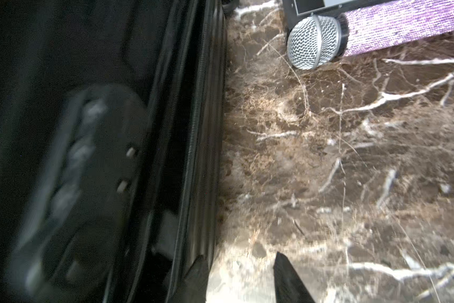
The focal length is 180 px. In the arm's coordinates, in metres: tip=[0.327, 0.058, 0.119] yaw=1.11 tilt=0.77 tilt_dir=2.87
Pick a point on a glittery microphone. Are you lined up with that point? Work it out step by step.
Glittery microphone: pixel (377, 26)
Spot straight below the gripper: (255, 239)
Gap right in the picture ~ 0.135 m
Gap up in the picture ~ 0.201 m
Picture right, in the arm's axes = (cos(yaw), sin(yaw)) = (cos(1.11), sin(1.11)) = (0.445, 0.896)
Picture up, in the arm's axes = (-sin(yaw), cos(yaw)) = (-0.896, 0.445)
Move = gap right * picture right + gap up * picture up = 0.135 * (0.445, 0.896) + 0.201 * (-0.896, 0.445) = (-0.120, 0.210) m
Target = tip + move = (0.327, 0.058) + (-0.120, 0.210) = (0.207, 0.268) m
Length of the move = sqrt((-0.120)**2 + 0.210**2) = 0.242 m
Lined up (within 0.02 m)? 0.242 >= 0.02, so no
